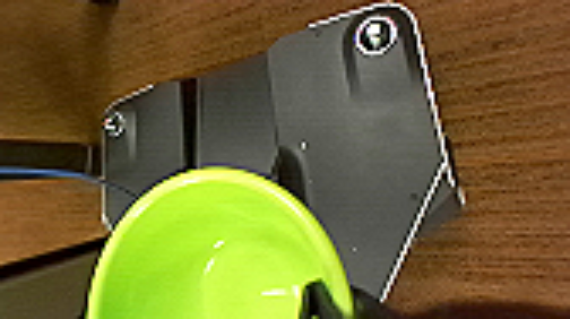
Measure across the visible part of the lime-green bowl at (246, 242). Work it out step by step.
True size ≈ 10.4 cm
Edge pixels: (106, 242), (330, 242)
Size in pixels = 330 - 106 = 224 px
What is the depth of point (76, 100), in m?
1.037
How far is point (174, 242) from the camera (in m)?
0.159
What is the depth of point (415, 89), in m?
0.412
